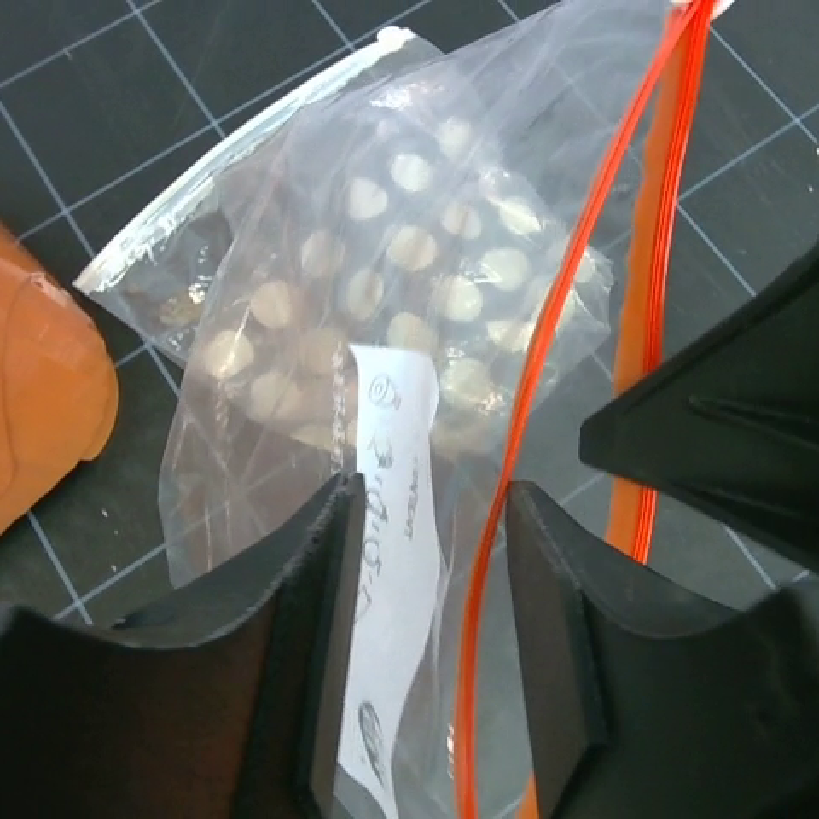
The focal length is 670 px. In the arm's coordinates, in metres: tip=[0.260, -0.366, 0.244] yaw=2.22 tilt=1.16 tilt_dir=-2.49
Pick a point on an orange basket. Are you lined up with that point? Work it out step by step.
Orange basket: at (9, 379)
Going straight down, the gripper lands at: (438, 562)
Error right in the image ≈ -0.175 m
Error up in the image ≈ 0.065 m
Image right, in the arm's axes = (cos(yaw), sin(yaw)) = (cos(2.22), sin(2.22)) = (-0.605, 0.797)
Image up, in the arm's axes = (-sin(yaw), cos(yaw)) = (-0.797, -0.605)
Move = error right * image right + error up * image up = -0.175 * (-0.605, 0.797) + 0.065 * (-0.797, -0.605) = (0.054, -0.179) m
Target = tip + move = (0.260, -0.366) + (0.054, -0.179) = (0.314, -0.545) m
Distance to move = sqrt(0.054^2 + (-0.179)^2) = 0.187 m
Lined up (within 0.02 m)? 0.187 >= 0.02, so no
